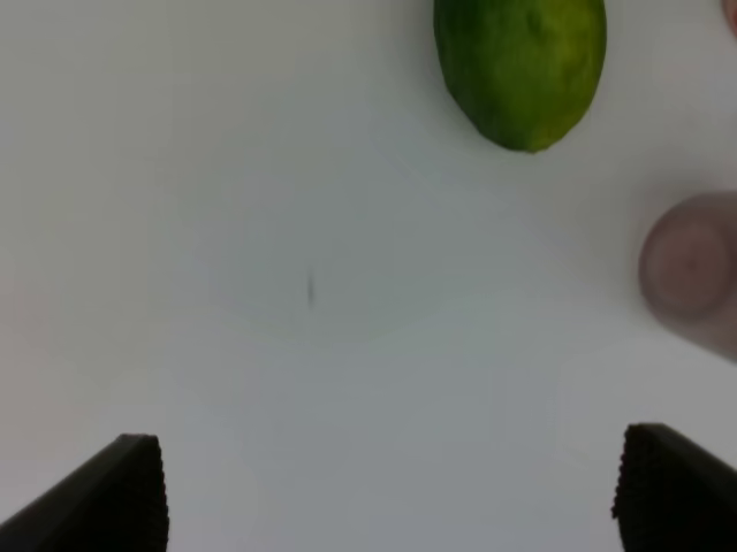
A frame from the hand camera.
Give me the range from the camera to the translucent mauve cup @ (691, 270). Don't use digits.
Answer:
Twenty-seven centimetres
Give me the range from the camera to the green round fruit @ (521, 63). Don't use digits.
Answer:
Twenty-four centimetres
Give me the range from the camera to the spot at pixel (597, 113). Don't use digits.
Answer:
Twenty-nine centimetres
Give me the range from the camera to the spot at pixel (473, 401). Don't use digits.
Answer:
Thirty centimetres
